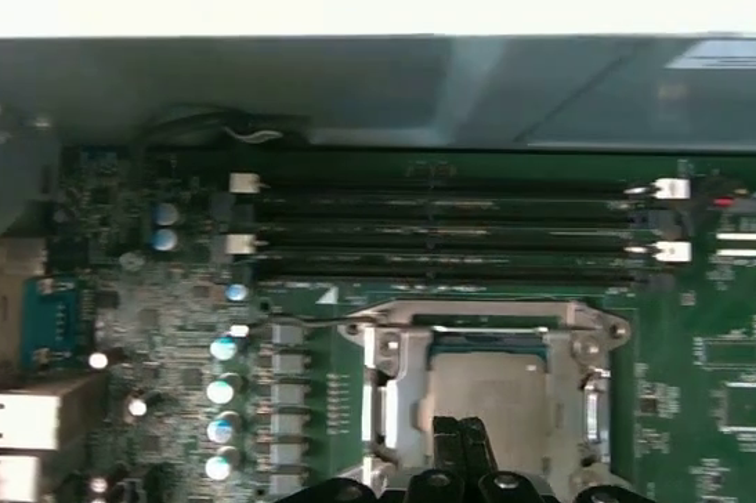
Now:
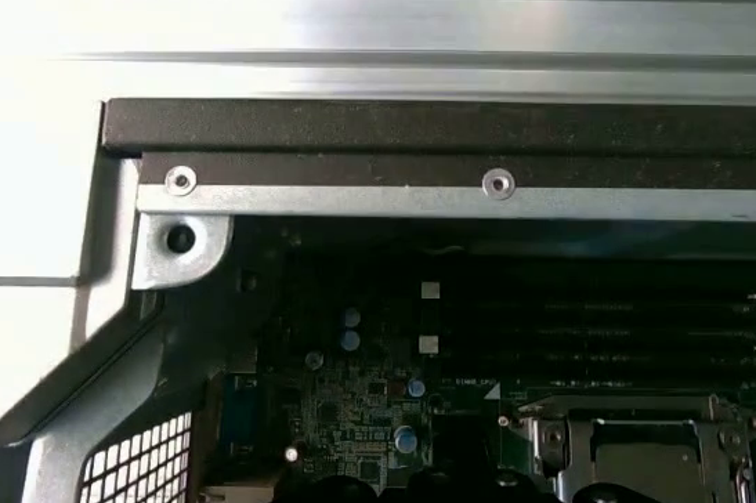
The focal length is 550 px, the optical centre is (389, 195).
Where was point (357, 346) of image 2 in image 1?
[172, 245]
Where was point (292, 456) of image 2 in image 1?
[99, 362]
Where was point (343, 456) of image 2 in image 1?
[164, 362]
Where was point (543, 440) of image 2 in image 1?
[377, 348]
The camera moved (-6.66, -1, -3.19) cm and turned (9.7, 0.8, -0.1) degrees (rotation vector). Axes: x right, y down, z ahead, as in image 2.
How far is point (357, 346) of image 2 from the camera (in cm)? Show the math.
Match in image 1: (172, 245)
Lens distortion: small
With the camera's turn undone = (172, 245) rotated by (-9.7, -0.8, 0.1) degrees = (156, 341)
Parallax in x = 156 - 357 = -201 px
Pixels from centre = 156 - 389 = -233 px
Depth = (focal length * move right - pixels from centre * move ahead) / parallax = (550 * (-6.66) - (-233) * (-3.19)) / (-201) = (-3663 - 743.27) / (-201) = -4406.27 / (-201) = 21.9 cm
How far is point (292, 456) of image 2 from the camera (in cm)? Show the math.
Match in image 1: (99, 362)
Lens distortion: small
With the camera's turn undone = (99, 362) rotated by (-9.7, -0.8, 0.1) degrees = (68, 472)
Parallax in x = 68 - 292 = -224 px
Pixels from centre = 68 - 389 = -321 px
Depth = (focal length * move right - pixels from centre * move ahead) / parallax = (550 * (-6.66) - (-321) * (-3.19)) / (-224) = (-3663 - 1023.99) / (-224) = -4686.99 / (-224) = 20.9 cm
